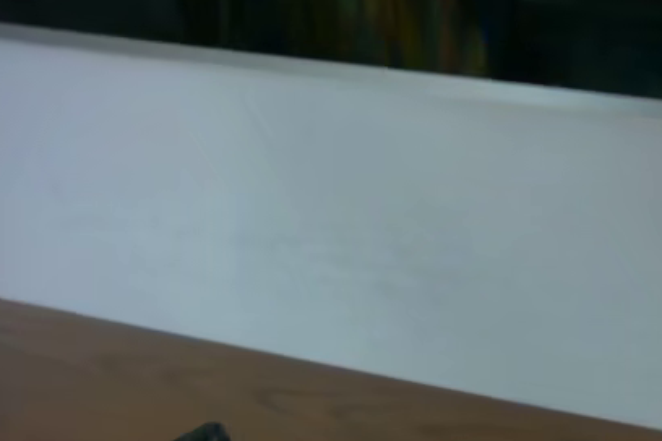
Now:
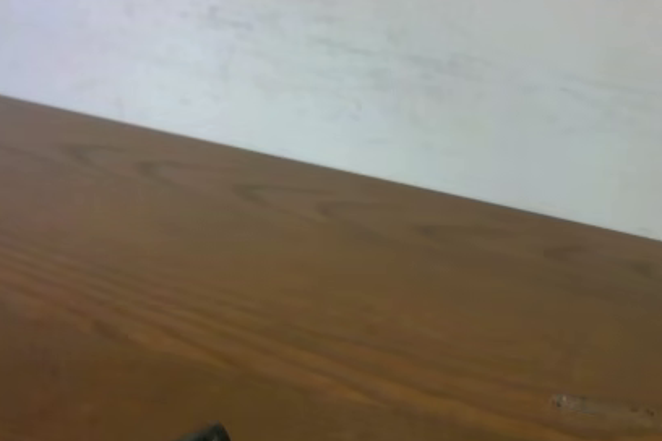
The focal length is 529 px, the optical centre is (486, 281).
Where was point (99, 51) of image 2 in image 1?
[145, 270]
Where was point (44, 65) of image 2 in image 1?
[94, 282]
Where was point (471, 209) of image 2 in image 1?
[474, 406]
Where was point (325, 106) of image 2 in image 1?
[340, 313]
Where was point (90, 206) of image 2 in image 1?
[117, 419]
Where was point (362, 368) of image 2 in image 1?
out of view
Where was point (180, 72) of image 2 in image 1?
[213, 286]
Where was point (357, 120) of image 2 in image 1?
[369, 325]
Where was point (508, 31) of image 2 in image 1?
[503, 249]
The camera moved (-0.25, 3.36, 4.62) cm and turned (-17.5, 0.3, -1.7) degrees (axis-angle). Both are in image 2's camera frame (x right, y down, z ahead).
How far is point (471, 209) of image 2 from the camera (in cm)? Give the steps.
Same point in image 1: (474, 406)
Lens distortion: small
Corrected for the turn = (474, 406) rotated by (17.5, -0.3, 1.7) degrees = (470, 242)
Disparity in y = 242 - 209 = 33 px
Pixels from centre = 242 - 281 = -39 px
Depth = (focal length · move down - pixels from centre · move ahead) / disparity = (529 · 3.36 - (-39) · 4.62) / 33 = (1777.44 - (-180.18)) / 33 = 1957.62 / 33 = 59.3 cm
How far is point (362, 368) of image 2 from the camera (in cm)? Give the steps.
Same point in image 1: out of view, so can't triangulate
Depth by eye ≈ 35.0 cm
